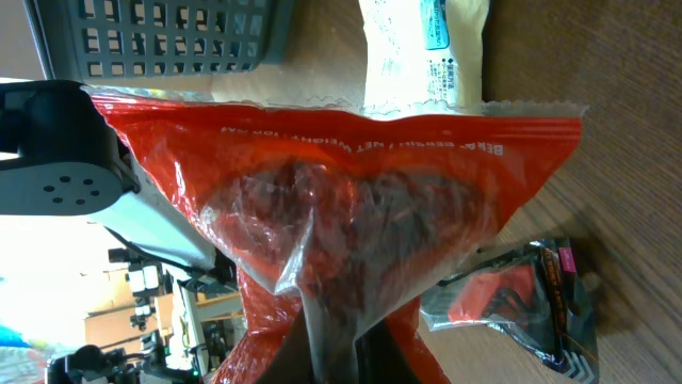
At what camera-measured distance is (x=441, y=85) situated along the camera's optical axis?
8.73 inches

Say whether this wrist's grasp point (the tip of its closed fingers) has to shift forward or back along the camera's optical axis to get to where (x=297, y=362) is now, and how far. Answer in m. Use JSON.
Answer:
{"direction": "back", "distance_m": 0.033}

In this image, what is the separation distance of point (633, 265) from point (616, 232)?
1.8cm

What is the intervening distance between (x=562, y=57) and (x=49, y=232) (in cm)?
334.3

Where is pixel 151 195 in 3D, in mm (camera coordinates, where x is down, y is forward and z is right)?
(4, 317, -172)

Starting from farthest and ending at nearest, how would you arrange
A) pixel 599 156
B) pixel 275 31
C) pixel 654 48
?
pixel 275 31
pixel 599 156
pixel 654 48

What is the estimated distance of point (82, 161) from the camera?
24.0 centimetres

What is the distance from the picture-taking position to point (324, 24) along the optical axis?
0.412 m

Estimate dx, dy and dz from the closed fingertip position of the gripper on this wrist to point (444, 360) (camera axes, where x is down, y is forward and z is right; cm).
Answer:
(11.4, 20.8, 9.4)

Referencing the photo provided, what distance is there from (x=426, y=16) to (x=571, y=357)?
0.220m

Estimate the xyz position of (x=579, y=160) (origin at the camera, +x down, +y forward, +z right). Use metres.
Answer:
(-0.018, 0.198, 0.139)

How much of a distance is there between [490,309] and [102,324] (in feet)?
11.756

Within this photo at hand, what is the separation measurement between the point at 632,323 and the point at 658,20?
15.4 centimetres

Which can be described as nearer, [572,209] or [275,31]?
[572,209]

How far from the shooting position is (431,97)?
23.4 centimetres

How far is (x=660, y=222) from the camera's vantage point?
171 millimetres

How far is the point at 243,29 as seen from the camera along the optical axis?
450mm

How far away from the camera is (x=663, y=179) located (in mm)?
168

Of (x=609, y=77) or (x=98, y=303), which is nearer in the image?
(x=609, y=77)

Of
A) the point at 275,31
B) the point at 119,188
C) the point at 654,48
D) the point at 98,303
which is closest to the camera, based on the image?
the point at 654,48

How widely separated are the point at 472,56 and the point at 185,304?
1.795 meters

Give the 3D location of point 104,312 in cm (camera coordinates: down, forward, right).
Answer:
(103.0, 291.9, -198.6)

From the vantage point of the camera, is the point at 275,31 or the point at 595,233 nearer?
the point at 595,233

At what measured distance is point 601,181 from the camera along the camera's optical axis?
0.622ft

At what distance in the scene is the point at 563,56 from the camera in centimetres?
20.0

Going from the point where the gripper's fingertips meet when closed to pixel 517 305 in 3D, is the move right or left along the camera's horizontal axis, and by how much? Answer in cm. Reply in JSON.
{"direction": "right", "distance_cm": 11.4}

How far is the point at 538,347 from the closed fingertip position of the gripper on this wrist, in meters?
0.179
